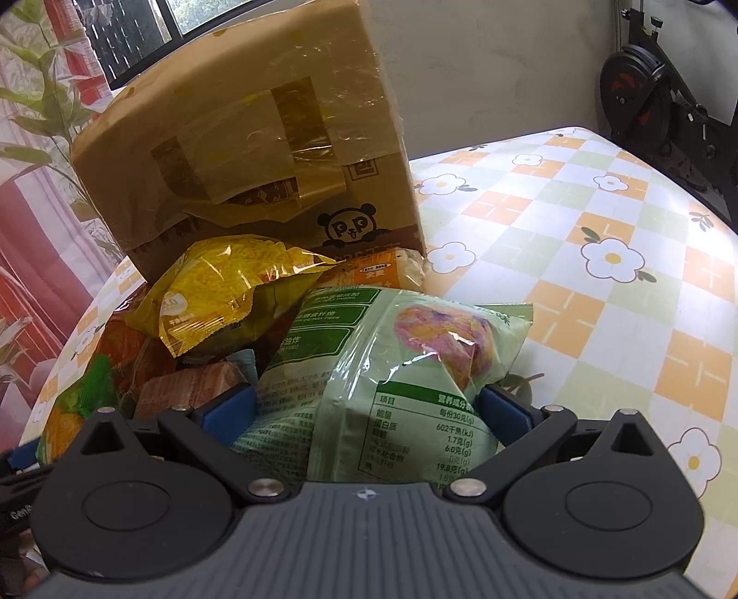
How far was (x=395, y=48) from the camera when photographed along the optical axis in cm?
110.7

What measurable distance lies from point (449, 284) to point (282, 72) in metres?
0.197

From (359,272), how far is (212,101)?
0.551 ft

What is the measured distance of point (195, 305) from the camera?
170 mm

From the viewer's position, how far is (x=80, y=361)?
0.362 m

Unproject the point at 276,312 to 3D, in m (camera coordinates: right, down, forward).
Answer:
(-0.055, 0.005, 0.206)

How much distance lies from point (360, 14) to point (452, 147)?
1.436 metres

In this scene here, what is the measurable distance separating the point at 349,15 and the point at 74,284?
67.5 cm

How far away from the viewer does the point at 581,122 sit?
1.312 metres

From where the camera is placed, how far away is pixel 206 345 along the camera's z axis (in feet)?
0.632

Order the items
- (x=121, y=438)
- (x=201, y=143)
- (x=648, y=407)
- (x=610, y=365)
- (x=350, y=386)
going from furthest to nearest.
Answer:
1. (x=201, y=143)
2. (x=610, y=365)
3. (x=648, y=407)
4. (x=350, y=386)
5. (x=121, y=438)

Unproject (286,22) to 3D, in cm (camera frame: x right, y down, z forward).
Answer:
(-5.0, -17.7, 15.7)

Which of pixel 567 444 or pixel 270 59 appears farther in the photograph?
pixel 270 59

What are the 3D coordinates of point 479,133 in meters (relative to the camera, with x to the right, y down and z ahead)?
(0.515, -0.788, 1.382)

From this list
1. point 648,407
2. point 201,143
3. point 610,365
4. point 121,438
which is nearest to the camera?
point 121,438

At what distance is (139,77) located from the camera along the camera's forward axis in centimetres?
17.5

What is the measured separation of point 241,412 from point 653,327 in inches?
9.53

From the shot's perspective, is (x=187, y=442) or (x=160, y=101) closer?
(x=187, y=442)

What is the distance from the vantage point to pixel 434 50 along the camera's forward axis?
1117mm

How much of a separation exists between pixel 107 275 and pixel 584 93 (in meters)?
1.997

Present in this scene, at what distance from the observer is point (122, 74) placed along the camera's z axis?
1.054m

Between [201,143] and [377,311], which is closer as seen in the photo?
[377,311]

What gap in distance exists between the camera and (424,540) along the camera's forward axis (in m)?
0.043
